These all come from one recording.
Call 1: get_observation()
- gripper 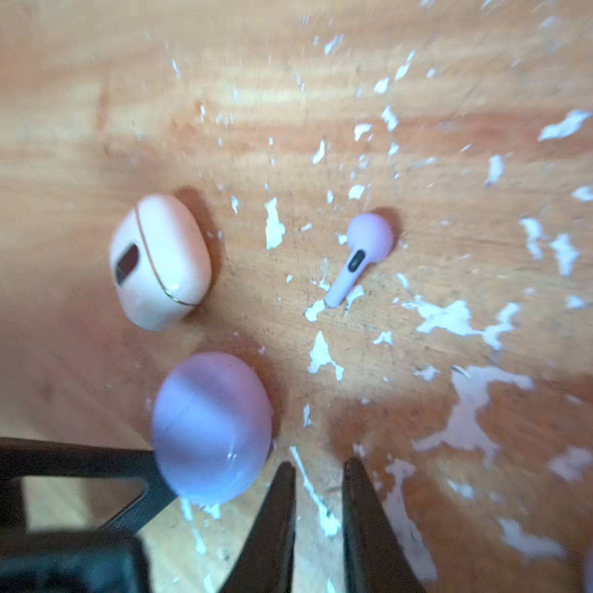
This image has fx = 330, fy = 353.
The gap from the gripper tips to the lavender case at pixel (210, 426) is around 0.040 meters.
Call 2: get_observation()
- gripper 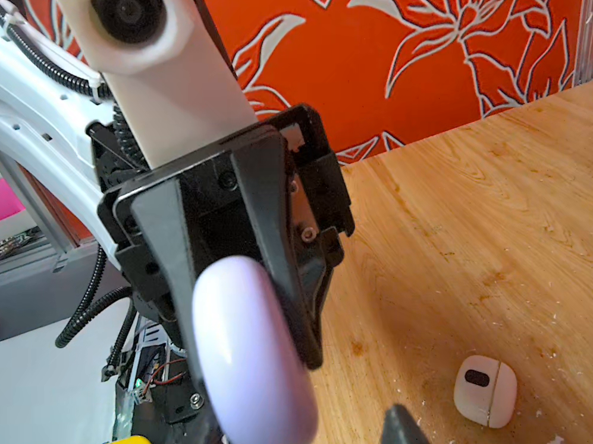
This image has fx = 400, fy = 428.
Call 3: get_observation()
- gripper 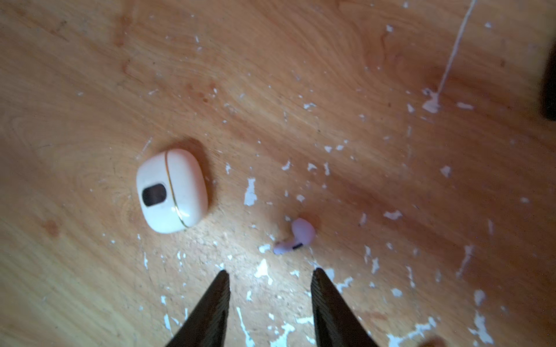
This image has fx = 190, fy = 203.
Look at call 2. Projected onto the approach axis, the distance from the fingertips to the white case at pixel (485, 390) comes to 0.160 meters.
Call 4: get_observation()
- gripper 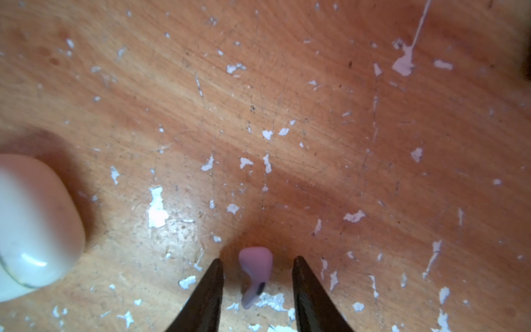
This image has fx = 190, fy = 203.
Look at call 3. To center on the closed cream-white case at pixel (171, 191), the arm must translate left.
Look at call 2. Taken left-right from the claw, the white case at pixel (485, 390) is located 0.150 meters to the right.
